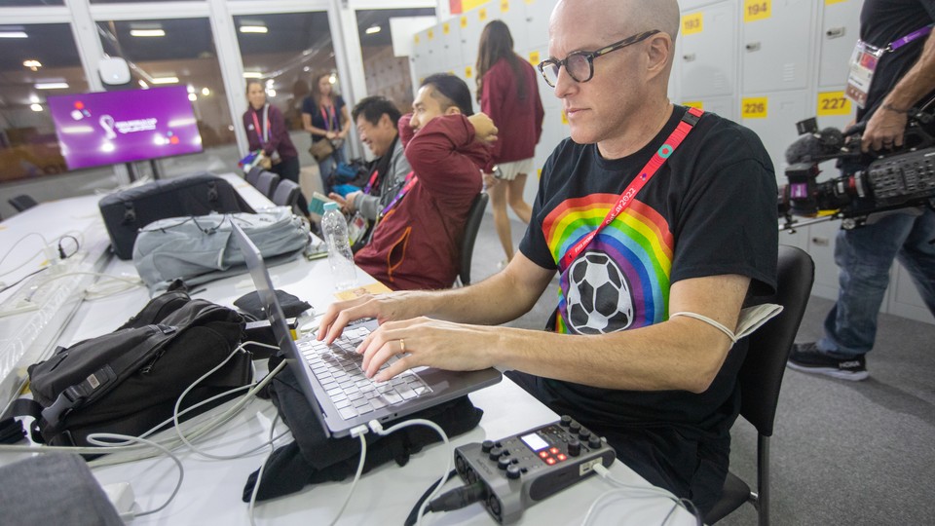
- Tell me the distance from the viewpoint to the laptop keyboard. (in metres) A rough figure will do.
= 0.92
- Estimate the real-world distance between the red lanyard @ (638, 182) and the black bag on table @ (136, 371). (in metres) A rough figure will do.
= 0.87
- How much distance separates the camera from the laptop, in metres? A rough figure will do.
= 0.93
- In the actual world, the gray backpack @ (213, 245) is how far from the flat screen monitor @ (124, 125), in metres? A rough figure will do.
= 3.68
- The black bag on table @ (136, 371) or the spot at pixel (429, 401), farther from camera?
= black bag on table @ (136, 371)
